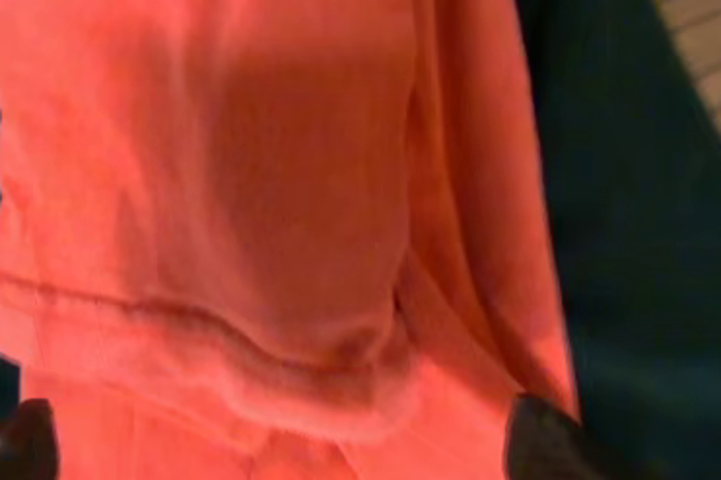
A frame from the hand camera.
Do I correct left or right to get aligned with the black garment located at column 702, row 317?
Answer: Right.
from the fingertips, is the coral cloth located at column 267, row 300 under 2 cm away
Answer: Nope.
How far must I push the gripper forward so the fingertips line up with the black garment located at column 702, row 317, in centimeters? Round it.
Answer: 6 cm from the fingertips.
